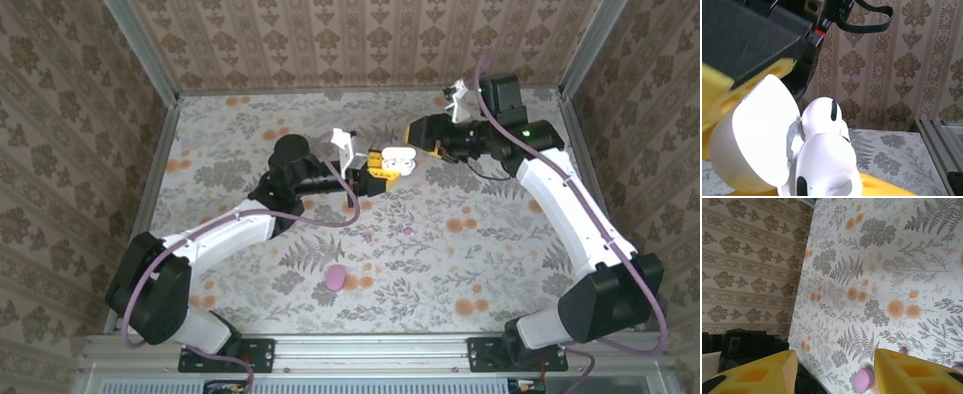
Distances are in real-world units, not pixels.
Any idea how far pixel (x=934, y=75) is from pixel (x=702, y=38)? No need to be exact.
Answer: around 65 centimeters
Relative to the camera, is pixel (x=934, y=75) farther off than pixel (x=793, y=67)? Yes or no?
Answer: yes
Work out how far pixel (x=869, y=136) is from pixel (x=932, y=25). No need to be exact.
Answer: around 31 centimeters
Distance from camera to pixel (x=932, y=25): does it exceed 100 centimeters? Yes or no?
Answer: no
